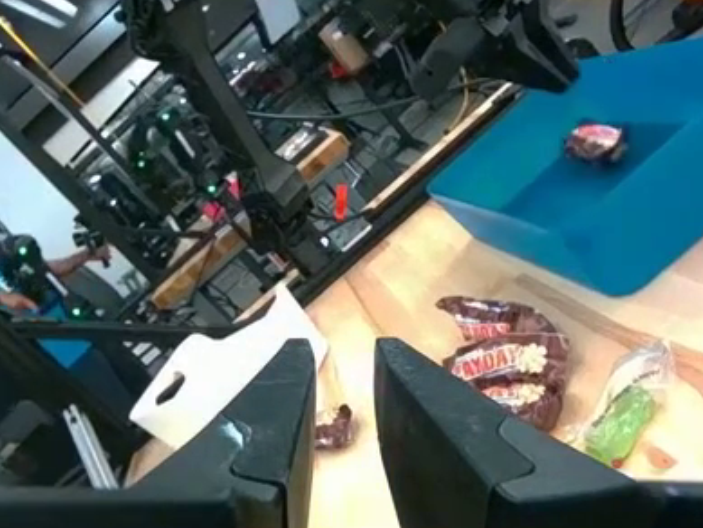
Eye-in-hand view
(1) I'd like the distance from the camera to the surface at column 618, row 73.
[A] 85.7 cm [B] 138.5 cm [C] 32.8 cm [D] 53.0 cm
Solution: [D] 53.0 cm
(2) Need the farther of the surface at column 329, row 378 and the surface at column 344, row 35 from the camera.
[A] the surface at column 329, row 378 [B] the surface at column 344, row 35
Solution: [B] the surface at column 344, row 35
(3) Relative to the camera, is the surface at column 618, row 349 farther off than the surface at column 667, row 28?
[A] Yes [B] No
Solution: [B] No
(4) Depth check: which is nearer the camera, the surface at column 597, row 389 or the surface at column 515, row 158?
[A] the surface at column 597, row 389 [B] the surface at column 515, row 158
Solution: [A] the surface at column 597, row 389
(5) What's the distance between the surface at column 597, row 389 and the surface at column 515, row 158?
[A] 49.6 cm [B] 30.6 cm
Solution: [B] 30.6 cm
